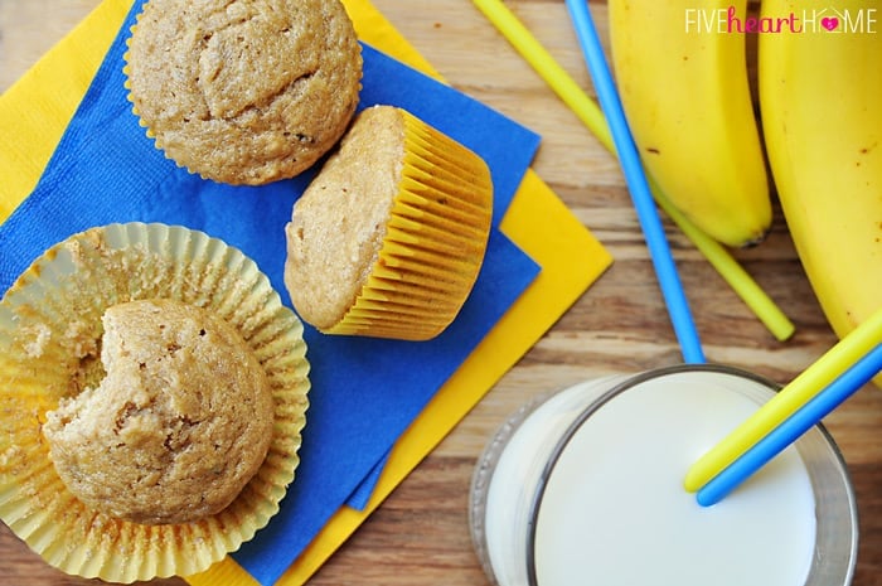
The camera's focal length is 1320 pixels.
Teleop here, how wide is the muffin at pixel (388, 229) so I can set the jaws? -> 66 millimeters
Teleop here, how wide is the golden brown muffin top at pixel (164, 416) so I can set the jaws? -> 65 millimeters
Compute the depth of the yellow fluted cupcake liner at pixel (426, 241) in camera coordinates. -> 384 millimeters
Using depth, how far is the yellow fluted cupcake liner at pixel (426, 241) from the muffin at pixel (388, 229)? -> 13 millimeters
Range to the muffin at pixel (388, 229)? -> 377 millimeters
